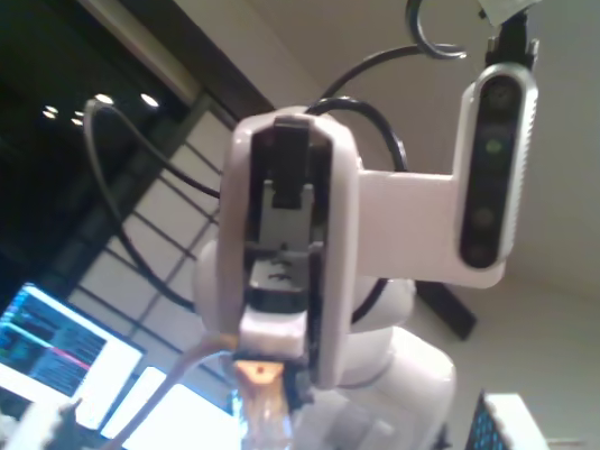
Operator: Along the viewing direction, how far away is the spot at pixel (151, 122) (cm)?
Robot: 355.2 centimeters
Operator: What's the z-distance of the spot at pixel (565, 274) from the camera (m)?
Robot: 3.691 meters
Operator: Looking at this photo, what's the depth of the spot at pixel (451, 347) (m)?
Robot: 3.985 meters
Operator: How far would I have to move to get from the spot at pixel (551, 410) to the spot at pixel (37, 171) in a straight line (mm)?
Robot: 2759 millimeters
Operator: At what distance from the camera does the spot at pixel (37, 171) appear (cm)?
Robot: 330.3 centimeters
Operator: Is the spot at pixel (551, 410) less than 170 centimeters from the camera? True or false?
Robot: false
